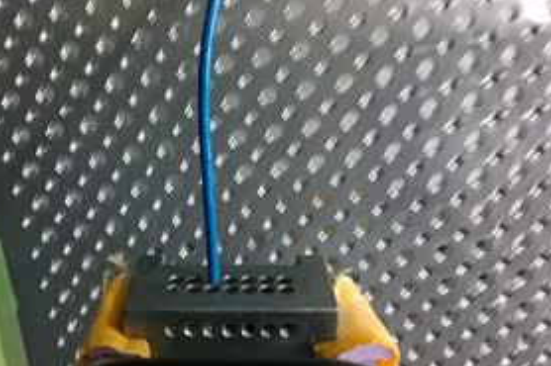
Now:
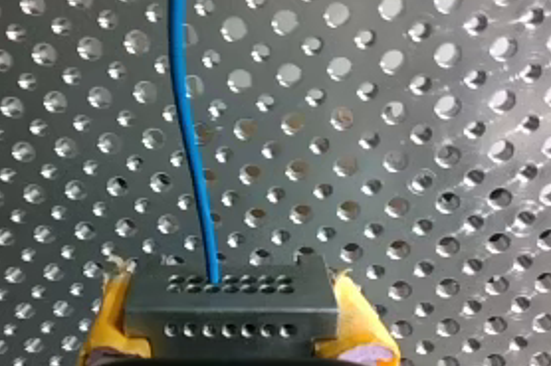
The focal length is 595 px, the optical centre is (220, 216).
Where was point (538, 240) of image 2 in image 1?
[514, 281]
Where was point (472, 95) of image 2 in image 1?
[455, 180]
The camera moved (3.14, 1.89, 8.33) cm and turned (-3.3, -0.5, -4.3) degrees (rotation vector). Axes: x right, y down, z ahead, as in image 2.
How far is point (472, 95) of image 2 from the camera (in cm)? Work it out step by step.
In image 1: (455, 180)
Lens distortion: small
Corrected for the turn = (455, 180) rotated by (3.3, 0.5, 4.3) degrees = (465, 163)
Disparity in y = 163 − 95 = 68 px
Pixels from centre = 163 − 216 = -53 px
Depth = (focal length × move down − pixels from centre × move ahead) ÷ disparity = (595 × 1.89 − (-53) × 8.33) ÷ 68 = (1124.55 − (-441.49)) ÷ 68 = 1566.04 ÷ 68 = 23.0 cm
